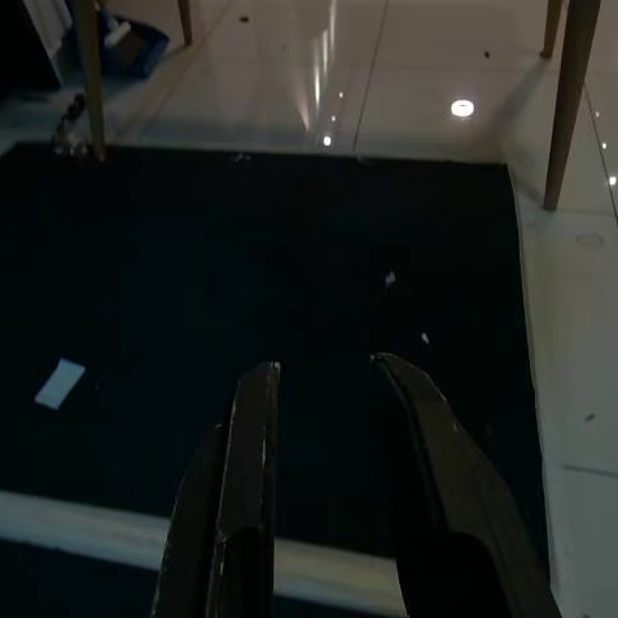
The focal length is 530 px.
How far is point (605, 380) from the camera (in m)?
0.83
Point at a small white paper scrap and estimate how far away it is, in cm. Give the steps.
Position in the image: (69, 372)
Edges: (46, 405), (73, 363)
Apparent size = sqrt((73 - 46)**2 + (405 - 363)**2) = 50 px
Physical size ~ 8.3 cm
Distance = focal length * physical size / apparent size = 530 * 8.3 / 50 = 88.0 cm
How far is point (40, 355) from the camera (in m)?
0.96
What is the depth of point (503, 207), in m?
1.08
